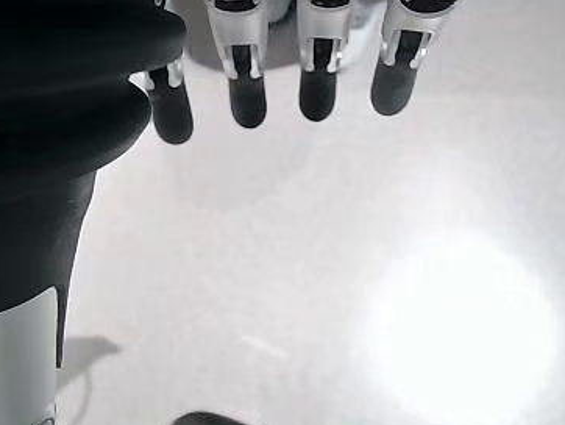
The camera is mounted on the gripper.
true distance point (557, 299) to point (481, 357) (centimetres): 12
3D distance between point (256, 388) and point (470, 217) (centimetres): 34
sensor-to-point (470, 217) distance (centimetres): 62
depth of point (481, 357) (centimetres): 58
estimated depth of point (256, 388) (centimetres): 59
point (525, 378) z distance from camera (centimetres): 57
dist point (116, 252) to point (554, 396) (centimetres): 56
